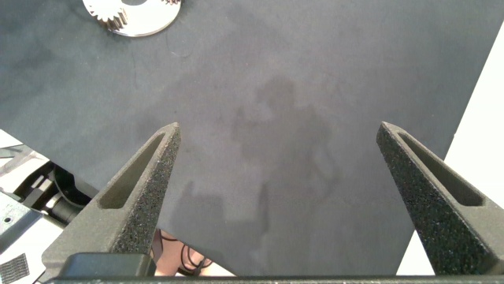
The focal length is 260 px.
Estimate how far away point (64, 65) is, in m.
0.35
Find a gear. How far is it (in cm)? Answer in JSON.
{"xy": [107, 11], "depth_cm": 35.8}
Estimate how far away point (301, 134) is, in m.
0.39
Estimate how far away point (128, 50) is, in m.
0.37
